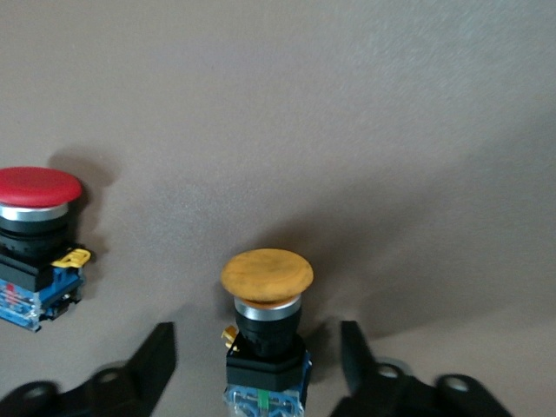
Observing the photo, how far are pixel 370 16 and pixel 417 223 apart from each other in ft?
0.280

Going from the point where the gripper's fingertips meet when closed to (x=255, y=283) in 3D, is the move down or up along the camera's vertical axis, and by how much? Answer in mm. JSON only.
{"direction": "up", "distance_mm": 31}

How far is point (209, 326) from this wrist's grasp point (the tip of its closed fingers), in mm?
30

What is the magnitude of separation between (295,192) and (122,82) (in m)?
0.096

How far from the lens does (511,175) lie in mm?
131

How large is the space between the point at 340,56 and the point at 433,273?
10.0 cm

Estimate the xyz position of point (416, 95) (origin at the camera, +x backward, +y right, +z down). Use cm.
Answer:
(-13.2, 5.4, -4.5)

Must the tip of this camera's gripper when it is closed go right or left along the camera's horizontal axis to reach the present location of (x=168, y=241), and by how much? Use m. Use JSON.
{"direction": "left", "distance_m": 0.046}

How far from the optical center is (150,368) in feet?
0.406

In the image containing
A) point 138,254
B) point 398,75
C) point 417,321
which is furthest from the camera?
point 138,254

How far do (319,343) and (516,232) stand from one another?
10.1cm

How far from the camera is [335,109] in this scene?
140 millimetres

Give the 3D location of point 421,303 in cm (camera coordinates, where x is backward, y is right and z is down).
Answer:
(-15.1, 6.4, 4.2)

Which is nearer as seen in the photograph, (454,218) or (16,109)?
(454,218)

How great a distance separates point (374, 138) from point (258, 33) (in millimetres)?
65

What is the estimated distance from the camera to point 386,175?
0.142 m

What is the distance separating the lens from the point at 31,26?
16.0 cm

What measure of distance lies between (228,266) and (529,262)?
0.408 feet

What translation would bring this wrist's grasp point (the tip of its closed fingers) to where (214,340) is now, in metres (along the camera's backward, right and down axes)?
(-0.016, -0.025, 0.010)

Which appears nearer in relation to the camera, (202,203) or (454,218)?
(454,218)

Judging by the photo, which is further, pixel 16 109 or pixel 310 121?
pixel 16 109

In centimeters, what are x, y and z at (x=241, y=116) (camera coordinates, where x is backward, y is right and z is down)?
(-14.9, -1.7, -4.1)

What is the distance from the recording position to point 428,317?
151 millimetres

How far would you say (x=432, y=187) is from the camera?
139 millimetres

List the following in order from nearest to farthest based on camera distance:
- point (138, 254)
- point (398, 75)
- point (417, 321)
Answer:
point (398, 75) < point (417, 321) < point (138, 254)

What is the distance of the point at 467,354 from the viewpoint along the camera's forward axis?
151 millimetres

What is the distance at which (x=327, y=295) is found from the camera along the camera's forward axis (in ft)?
0.526
